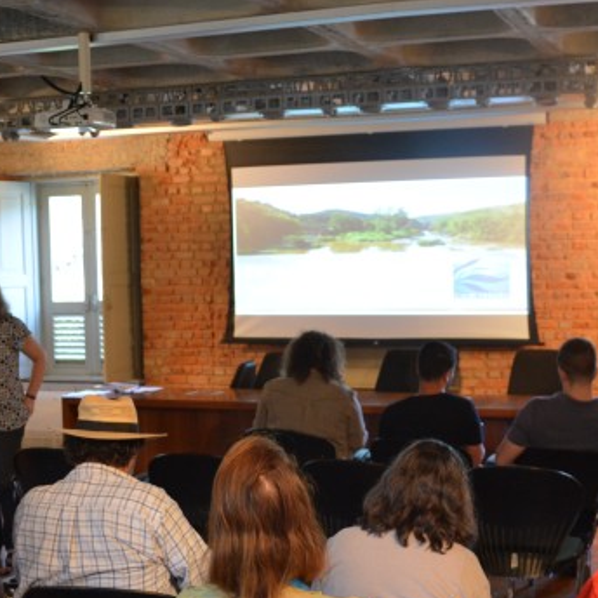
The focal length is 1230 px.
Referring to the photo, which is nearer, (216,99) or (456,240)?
(216,99)

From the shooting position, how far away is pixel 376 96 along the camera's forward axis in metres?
7.74

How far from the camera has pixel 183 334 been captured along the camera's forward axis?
450 inches

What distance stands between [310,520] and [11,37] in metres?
4.66

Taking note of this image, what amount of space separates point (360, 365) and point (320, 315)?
58cm

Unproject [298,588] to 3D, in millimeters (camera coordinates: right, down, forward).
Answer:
(-2, 623, 2620)

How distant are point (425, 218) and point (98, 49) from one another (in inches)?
148

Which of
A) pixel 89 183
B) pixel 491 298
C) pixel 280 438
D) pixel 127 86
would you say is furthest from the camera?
pixel 89 183

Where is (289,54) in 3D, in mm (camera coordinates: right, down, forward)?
(-60, -1580, 8069)

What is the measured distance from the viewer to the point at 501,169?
10.3 meters

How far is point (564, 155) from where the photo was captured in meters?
10.0

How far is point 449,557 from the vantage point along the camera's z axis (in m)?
3.29

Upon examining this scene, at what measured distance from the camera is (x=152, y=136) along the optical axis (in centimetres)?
1141

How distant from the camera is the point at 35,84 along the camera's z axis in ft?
28.8

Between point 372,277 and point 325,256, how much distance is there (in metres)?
0.48

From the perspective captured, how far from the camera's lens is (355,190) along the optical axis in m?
10.8

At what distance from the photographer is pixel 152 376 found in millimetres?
11530

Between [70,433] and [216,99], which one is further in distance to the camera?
[216,99]

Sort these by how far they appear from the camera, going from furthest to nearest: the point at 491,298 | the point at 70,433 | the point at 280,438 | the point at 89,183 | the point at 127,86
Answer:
the point at 89,183, the point at 491,298, the point at 127,86, the point at 280,438, the point at 70,433

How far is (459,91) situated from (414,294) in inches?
131

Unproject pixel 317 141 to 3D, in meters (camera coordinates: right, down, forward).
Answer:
(0.16, -1.38, 10.87)

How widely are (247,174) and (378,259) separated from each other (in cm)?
142

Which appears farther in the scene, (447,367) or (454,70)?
(454,70)
